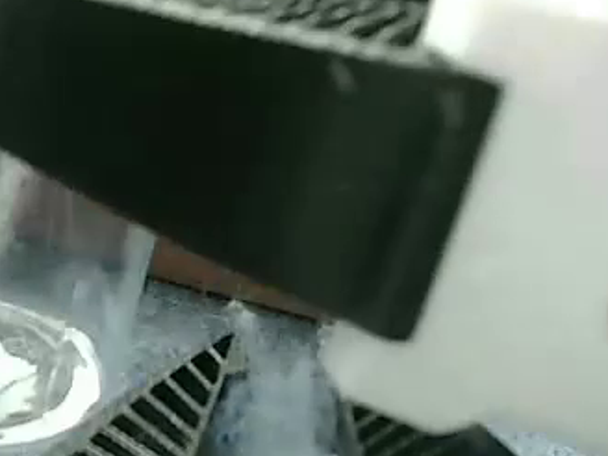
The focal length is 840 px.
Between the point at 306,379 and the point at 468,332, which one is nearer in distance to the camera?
the point at 468,332

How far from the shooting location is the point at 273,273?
0.231ft

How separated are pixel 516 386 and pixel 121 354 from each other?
0.733 ft

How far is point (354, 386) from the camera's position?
75 mm

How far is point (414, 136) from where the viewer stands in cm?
6.2

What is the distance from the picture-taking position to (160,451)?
0.106 meters

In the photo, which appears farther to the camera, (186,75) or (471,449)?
(471,449)

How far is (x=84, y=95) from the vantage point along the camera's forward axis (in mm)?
71

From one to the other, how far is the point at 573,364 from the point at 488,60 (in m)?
0.026

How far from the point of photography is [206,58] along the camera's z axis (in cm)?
6.6

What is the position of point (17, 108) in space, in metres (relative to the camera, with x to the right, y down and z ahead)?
(-0.026, -0.011, 0.074)

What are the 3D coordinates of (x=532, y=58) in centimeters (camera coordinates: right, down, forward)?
(1.7, -1.2, 6.1)

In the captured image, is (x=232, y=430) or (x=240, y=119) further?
(x=232, y=430)

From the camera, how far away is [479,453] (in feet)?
0.333

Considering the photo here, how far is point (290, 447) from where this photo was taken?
12.4 centimetres

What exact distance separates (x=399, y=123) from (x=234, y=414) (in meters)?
0.071

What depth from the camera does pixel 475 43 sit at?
6.1 centimetres

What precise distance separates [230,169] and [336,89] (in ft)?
0.038

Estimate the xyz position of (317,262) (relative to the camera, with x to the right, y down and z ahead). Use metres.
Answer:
(0.001, 0.003, 0.069)
